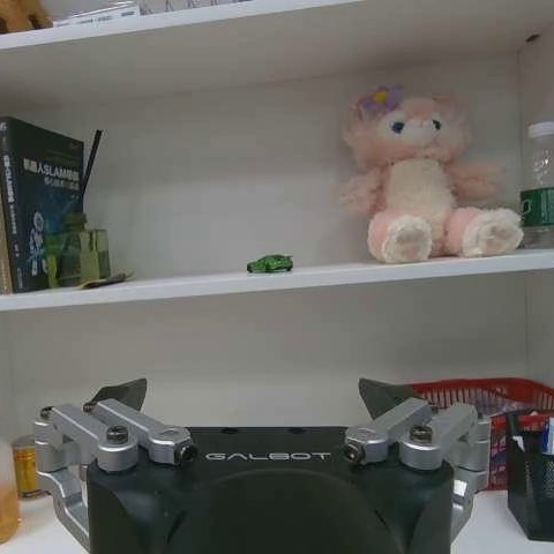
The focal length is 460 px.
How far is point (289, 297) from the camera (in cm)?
82.5
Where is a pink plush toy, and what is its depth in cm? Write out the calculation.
Position in the image: (409, 141)
Opposite edges: (352, 179), (497, 167)
Apparent size = sqrt((497 - 352)^2 + (179 - 167)^2) = 145 px
Actual size: about 21.2 cm
Distance = focal length * actual size / apparent size = 460 * 21.2 / 145 = 67.3 cm
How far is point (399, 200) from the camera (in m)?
0.660
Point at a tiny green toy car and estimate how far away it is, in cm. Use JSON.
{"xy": [276, 262], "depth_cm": 63.7}
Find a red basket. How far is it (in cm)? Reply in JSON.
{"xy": [484, 391], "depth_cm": 79.7}
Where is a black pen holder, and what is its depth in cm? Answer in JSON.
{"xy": [549, 487], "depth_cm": 54.3}
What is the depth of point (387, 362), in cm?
82.0
